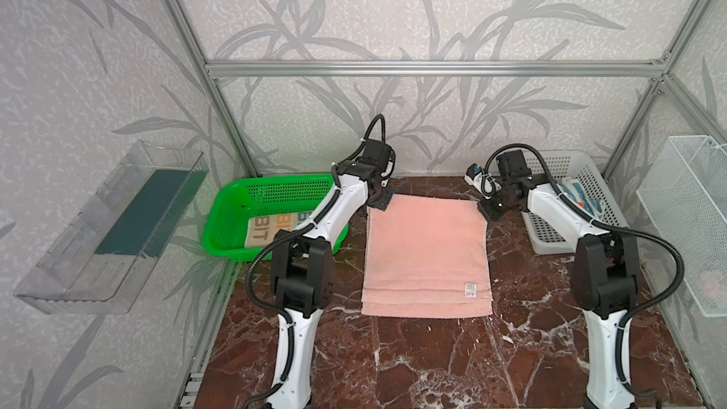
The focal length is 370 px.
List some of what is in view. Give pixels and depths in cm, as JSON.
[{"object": "aluminium cage frame", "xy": [217, 71], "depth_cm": 95.5}, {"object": "white wire mesh basket", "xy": [717, 253], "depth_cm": 80.7}]
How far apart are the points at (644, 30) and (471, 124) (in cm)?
48.9
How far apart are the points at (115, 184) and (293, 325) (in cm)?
44.9
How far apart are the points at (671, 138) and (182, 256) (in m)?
1.168
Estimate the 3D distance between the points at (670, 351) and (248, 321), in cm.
102.3
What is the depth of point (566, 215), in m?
0.656
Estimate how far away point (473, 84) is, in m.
1.034
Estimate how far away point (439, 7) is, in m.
0.879
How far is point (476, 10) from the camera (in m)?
0.881
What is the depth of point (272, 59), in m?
0.968
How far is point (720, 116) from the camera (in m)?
0.830
